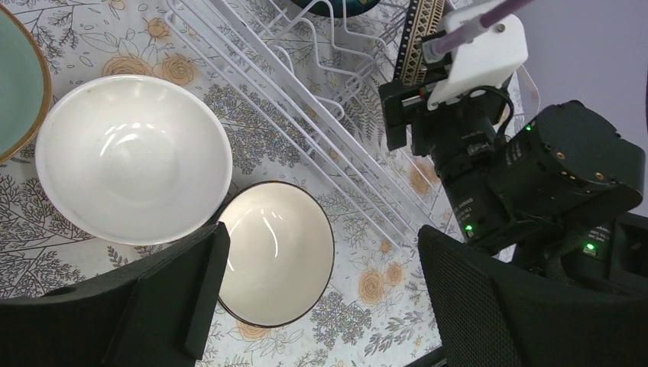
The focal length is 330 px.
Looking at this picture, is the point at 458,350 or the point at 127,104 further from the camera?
the point at 127,104

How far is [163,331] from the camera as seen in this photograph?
0.299 feet

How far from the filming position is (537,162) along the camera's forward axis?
0.19m

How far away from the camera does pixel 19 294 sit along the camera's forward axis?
21.8cm

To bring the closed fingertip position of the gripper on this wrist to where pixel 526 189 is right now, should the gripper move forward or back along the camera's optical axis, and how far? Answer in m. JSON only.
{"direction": "forward", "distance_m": 0.054}

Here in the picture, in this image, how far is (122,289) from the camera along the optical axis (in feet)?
0.25

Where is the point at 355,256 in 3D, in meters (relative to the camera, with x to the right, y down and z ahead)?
(0.035, 0.081, 0.386)

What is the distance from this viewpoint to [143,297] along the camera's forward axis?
8.2 cm

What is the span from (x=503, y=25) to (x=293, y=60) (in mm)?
221

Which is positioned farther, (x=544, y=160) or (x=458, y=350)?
(x=544, y=160)

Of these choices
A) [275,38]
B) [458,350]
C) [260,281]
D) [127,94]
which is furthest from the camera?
[275,38]

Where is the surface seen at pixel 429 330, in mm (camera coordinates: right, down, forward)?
(140, 194, 442)

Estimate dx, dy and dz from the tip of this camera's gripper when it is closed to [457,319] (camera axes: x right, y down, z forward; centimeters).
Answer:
(4.4, 2.3, -4.6)

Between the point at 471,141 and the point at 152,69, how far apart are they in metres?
0.28

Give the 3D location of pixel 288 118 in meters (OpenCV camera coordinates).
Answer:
(-0.039, -0.072, 0.344)

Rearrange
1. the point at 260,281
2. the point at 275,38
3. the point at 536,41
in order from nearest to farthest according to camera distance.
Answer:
the point at 260,281, the point at 275,38, the point at 536,41

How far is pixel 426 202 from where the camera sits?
1.547 ft

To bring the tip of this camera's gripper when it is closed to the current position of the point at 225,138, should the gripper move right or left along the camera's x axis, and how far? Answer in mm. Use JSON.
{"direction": "left", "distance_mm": 76}

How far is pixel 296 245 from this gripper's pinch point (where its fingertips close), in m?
0.17

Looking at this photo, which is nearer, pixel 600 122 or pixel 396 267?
pixel 600 122

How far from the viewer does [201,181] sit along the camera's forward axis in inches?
10.22

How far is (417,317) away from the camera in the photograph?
0.43 meters

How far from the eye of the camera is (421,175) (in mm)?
473

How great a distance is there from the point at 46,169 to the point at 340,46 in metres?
0.33

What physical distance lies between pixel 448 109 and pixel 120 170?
26.9 centimetres

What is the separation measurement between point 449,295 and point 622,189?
0.14 metres

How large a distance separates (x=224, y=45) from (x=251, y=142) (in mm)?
100
